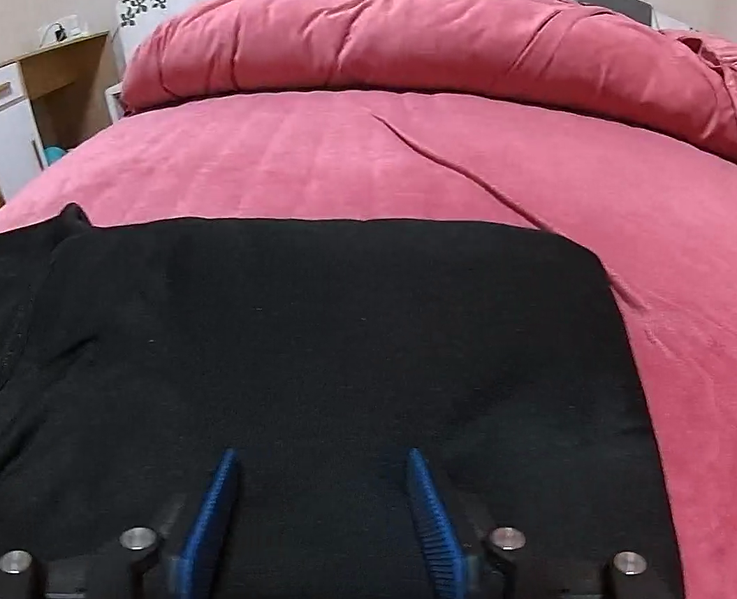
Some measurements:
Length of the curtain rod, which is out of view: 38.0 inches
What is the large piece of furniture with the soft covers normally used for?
Sleeping or resting

Estimate depth: point (80, 108). In centimetres, please.
174 cm

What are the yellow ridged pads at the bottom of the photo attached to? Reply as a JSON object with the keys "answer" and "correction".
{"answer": "the gripper's two fingers", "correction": "the ridged pads are blue, not yellow"}

Could you estimate how far the pink bed at (464, 169) is from the camera, in centimetres?
33 cm

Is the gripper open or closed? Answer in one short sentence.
The gripper is open.

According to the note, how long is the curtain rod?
38.0 inches

Find the depth of point (317, 171). In centimetres, please.
33 cm

